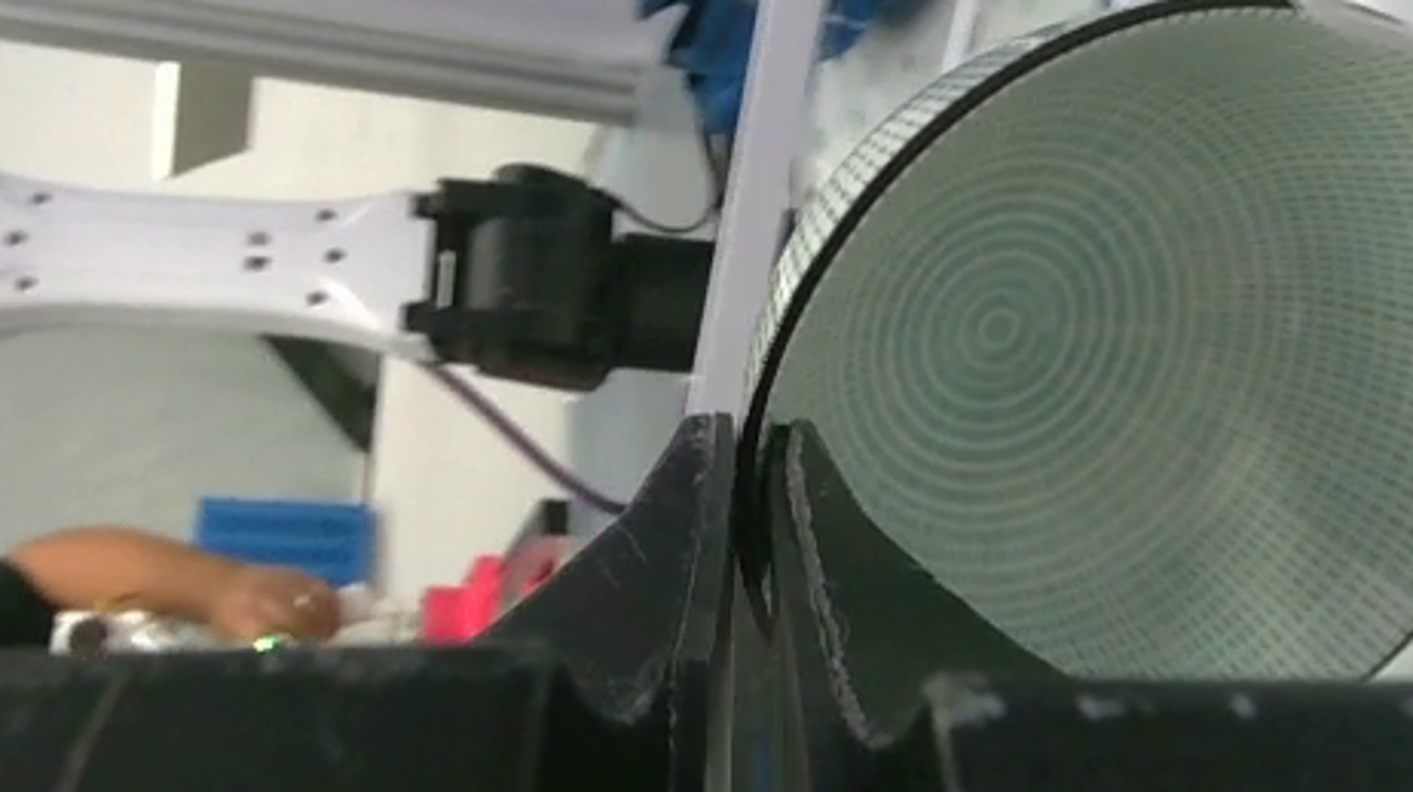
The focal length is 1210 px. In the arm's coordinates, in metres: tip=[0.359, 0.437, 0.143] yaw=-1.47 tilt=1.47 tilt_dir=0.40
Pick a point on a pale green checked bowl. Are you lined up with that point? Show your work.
Pale green checked bowl: at (1160, 328)
Spot straight below the gripper: (1291, 478)
Gap right in the image ≈ 0.001 m
Gap up in the image ≈ 0.021 m
Image right, in the arm's axes = (cos(yaw), sin(yaw)) = (cos(-1.47), sin(-1.47)) = (0.101, -0.995)
Image up, in the arm's axes = (-sin(yaw), cos(yaw)) = (0.995, 0.101)
Move = gap right × image right + gap up × image up = 0.001 × (0.101, -0.995) + 0.021 × (0.995, 0.101) = (0.021, 0.001) m
Target = tip + move = (0.359, 0.437) + (0.021, 0.001) = (0.380, 0.438) m
Length of the move = √(0.021² + 0.001²) = 0.021 m
Lined up (within 0.02 m)? 0.021 ≥ 0.02, so no
